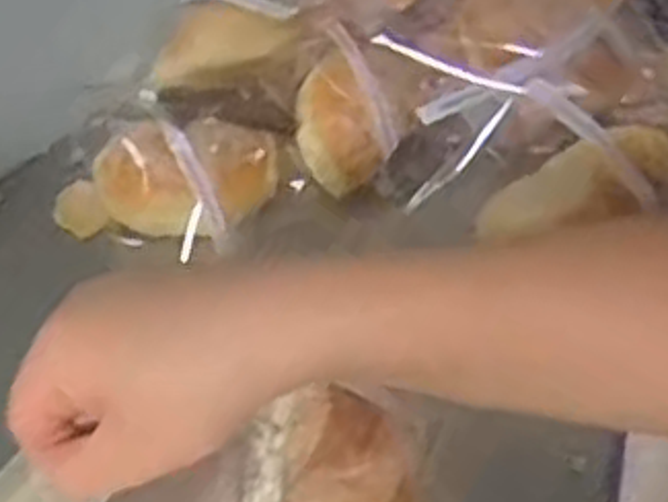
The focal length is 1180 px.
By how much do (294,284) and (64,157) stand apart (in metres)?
0.410

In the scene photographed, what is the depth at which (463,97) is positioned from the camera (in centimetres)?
74.0

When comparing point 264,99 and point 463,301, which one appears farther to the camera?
point 264,99

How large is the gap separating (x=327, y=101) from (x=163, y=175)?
0.115 meters

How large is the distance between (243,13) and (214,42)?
0.026m

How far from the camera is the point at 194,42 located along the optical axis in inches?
30.07

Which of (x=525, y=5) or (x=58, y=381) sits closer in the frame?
(x=58, y=381)

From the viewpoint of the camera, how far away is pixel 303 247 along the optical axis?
2.465 feet

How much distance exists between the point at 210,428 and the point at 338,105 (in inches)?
15.81

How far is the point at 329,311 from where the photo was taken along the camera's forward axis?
0.376 metres

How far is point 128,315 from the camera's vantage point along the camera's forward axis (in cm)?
39.1

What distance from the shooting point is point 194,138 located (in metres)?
0.717

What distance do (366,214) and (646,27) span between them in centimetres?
23.1

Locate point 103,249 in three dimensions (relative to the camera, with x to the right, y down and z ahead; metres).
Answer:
(-0.146, 0.000, 0.738)

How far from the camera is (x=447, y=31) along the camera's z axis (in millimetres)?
778

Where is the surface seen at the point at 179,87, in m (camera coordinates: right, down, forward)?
(-0.100, -0.107, 0.760)

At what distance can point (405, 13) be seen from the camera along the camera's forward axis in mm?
783

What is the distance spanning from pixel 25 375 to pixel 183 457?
62 millimetres

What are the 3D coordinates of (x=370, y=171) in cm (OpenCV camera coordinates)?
(2.3, -5.1, 76.4)

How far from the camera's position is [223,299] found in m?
0.385

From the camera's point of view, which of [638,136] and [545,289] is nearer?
[545,289]
